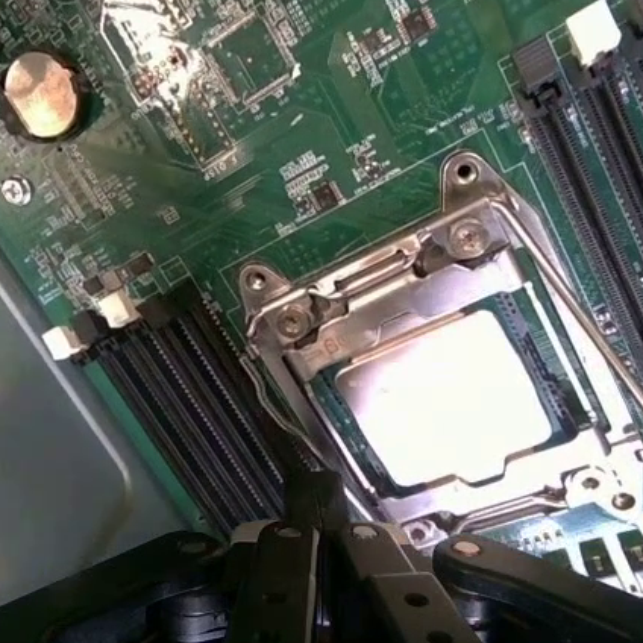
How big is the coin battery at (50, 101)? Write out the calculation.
True size ≈ 2.1 cm
Endpoints: (21, 54), (70, 133)
Size in pixels = √((70 − 21)² + (133 − 54)²) = 93 px
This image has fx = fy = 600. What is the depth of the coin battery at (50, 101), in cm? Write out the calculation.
Depth = focal length × true size / size in pixels = 600 × 2.1 / 93 = 13.5 cm
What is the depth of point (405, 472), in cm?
15.5
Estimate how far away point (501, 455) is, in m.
0.147
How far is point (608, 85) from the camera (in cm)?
11.5
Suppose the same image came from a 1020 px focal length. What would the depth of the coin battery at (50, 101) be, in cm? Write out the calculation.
Depth = focal length × true size / size in pixels = 1020 × 2.1 / 93 = 23.0 cm
